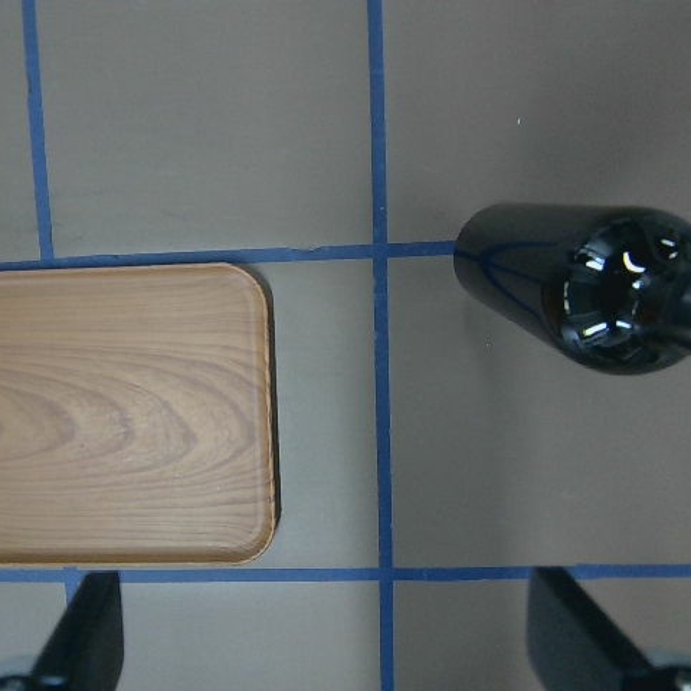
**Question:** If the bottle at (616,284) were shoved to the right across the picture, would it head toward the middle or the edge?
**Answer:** The edge

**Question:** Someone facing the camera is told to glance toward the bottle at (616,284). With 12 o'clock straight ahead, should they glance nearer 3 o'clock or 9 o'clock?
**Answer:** 9 o'clock

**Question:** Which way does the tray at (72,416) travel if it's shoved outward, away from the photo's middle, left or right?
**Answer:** Left

